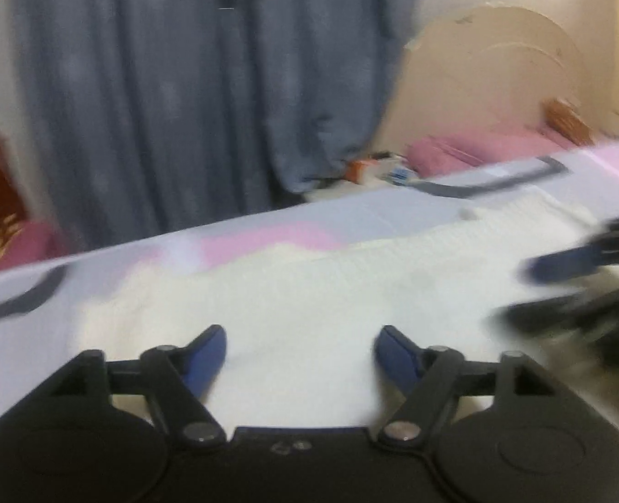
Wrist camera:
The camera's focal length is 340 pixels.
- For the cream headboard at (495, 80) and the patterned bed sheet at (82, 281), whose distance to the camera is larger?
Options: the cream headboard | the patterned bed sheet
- the cream headboard
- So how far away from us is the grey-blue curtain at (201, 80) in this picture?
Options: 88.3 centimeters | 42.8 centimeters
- 88.3 centimeters
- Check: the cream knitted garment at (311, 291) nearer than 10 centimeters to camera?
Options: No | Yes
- No
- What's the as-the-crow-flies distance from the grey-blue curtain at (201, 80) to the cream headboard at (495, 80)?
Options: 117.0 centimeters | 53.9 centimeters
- 117.0 centimeters
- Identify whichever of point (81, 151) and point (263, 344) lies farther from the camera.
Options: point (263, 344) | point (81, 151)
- point (81, 151)
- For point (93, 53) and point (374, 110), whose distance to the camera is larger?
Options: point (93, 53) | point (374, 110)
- point (374, 110)
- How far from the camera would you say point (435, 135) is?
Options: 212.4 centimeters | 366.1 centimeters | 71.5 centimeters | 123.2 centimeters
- 123.2 centimeters
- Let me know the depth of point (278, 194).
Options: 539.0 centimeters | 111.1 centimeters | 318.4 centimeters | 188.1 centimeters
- 111.1 centimeters
